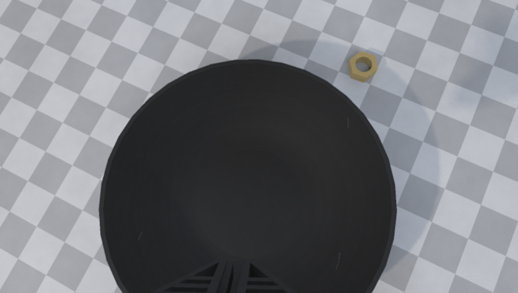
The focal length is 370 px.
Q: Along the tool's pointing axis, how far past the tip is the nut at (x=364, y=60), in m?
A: 0.174 metres.
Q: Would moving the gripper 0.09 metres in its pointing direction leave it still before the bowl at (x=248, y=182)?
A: Yes.
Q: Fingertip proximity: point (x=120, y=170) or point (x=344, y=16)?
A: Point (x=120, y=170).
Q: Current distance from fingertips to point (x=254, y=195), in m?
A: 0.149 metres.
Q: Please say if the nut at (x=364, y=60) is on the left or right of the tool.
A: Right.
